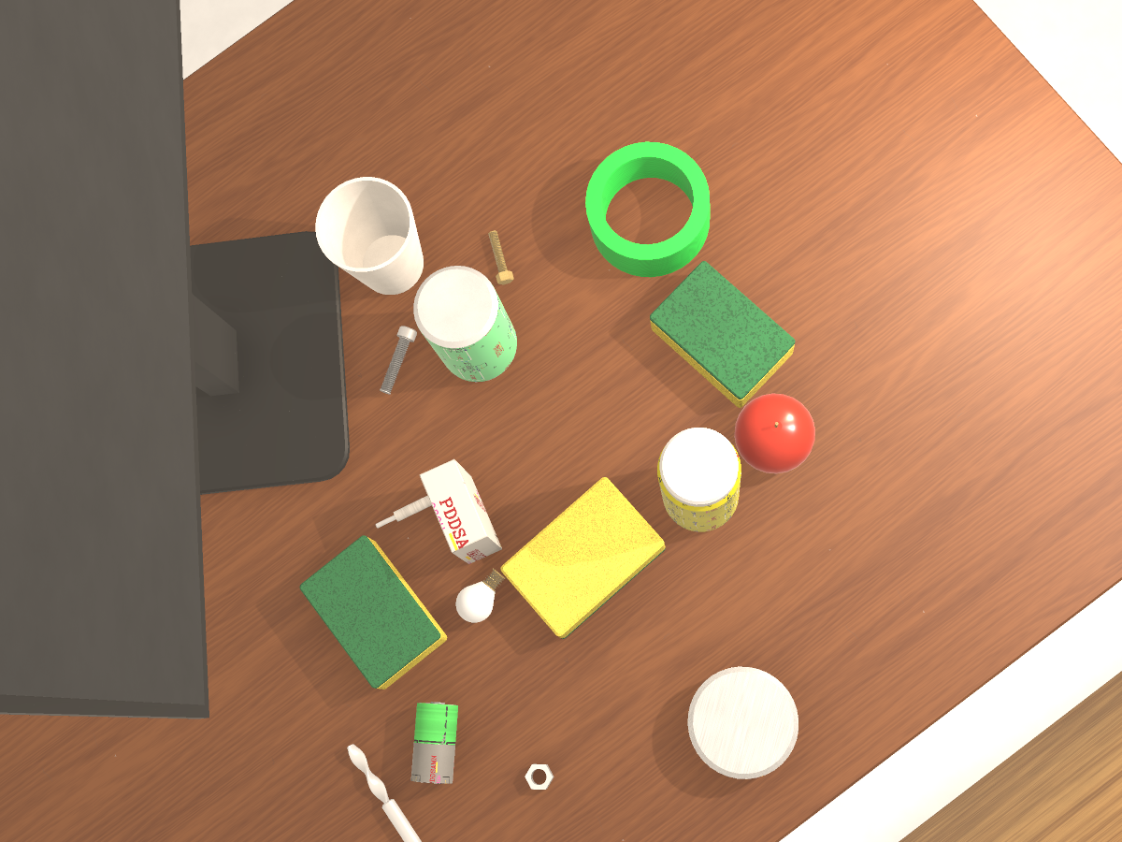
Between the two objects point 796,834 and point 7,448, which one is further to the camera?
point 796,834

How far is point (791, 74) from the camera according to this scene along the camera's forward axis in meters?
1.288

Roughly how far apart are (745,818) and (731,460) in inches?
11.60

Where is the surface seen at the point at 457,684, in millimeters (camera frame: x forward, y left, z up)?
(1210, 84, -213)

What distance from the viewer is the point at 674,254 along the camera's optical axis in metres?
1.220

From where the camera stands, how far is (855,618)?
118.9cm

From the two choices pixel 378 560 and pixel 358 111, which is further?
pixel 358 111

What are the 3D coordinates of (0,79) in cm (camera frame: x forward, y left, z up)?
(84.3, 31.7, 19.2)

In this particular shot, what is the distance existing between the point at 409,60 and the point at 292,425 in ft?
1.127

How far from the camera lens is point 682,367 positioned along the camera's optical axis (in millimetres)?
1245

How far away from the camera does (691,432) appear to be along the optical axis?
1.089m

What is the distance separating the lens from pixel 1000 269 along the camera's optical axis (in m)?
1.234

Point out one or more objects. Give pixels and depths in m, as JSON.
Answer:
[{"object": "sponge", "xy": [373, 613], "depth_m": 1.193}]

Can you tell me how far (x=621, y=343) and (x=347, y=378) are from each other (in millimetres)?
235

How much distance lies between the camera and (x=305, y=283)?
4.210 ft

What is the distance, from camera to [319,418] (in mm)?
1257

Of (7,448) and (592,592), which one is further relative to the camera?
(592,592)

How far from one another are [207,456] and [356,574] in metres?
0.175
